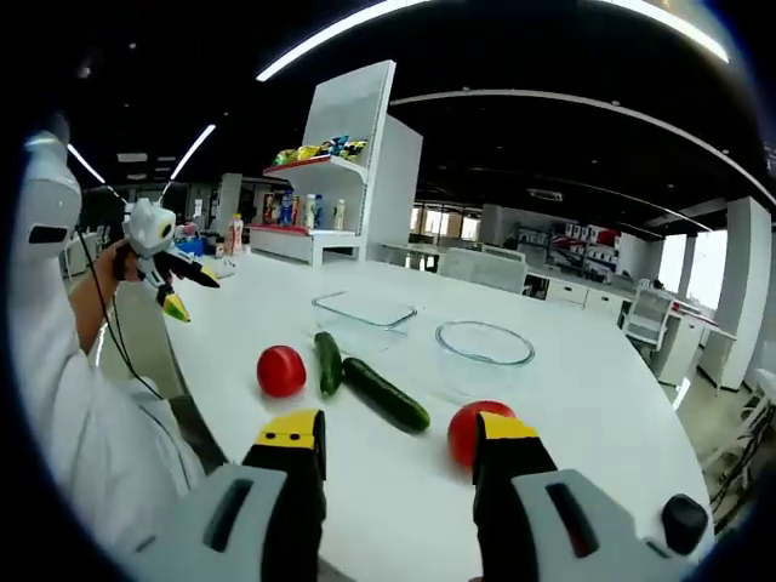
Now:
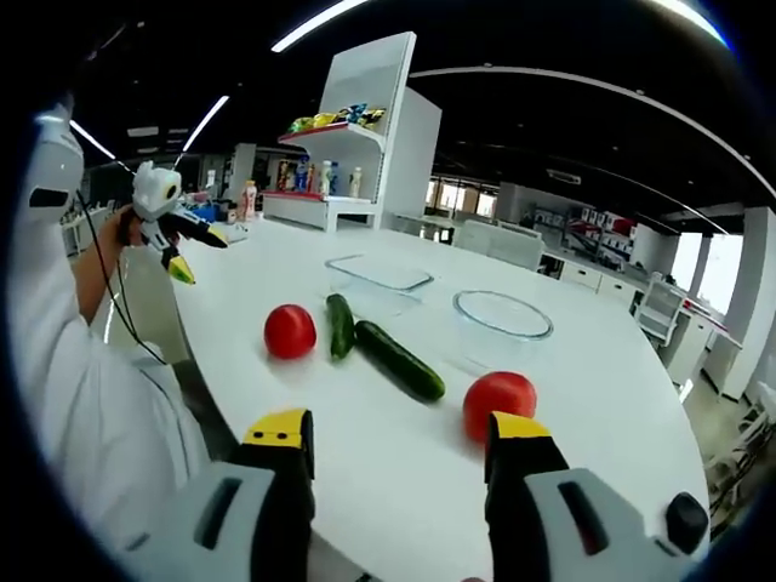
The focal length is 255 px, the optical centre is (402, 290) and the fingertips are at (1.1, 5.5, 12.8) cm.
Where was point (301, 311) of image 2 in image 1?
[290, 351]
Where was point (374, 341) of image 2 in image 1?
[361, 377]
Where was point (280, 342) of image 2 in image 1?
[273, 382]
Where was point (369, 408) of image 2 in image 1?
[359, 440]
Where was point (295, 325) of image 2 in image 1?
[285, 366]
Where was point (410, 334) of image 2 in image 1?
[395, 369]
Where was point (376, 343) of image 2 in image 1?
[363, 379]
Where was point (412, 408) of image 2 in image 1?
[400, 439]
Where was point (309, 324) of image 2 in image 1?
[299, 363]
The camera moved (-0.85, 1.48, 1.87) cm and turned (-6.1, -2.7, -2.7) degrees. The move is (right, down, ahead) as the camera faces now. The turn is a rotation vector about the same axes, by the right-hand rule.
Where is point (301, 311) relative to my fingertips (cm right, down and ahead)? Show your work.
In image 1: (290, 351)
Lens distortion: small
With the camera's turn undone = (290, 351) rotated by (6.1, 2.7, 2.7) degrees = (304, 317)
Disparity in y = 317 − 311 = 6 px, too small to triangulate
Depth ≈ 29.4 cm
Right of the camera ≈ -12.4 cm
Down from the camera ≈ 2.5 cm
From the fingertips = (right, down, depth) − fingertips = (-12.4, 2.5, 29.4) − (1.1, 5.5, 12.8) = (-13.5, -3.0, 16.6) cm
Between the fingers? no
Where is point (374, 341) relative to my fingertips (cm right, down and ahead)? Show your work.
In image 1: (361, 377)
Lens distortion: small
With the camera's turn undone = (361, 377) rotated by (6.1, 2.7, 2.7) degrees = (371, 346)
Disparity in y = 346 − 341 = 5 px, too small to triangulate
Depth ≈ 31.8 cm
Right of the camera = (x − centre x) × depth / focal length = (374 − 402) × 31.8 / 255 = -3.5 cm
Down from the camera = (y − centre y) × depth / focal length = (341 − 290) × 31.8 / 255 = 6.4 cm
From the fingertips = (right, down, depth) − fingertips = (-3.5, 6.4, 31.8) − (1.1, 5.5, 12.8) = (-4.6, 0.9, 19.0) cm
Between the fingers? no
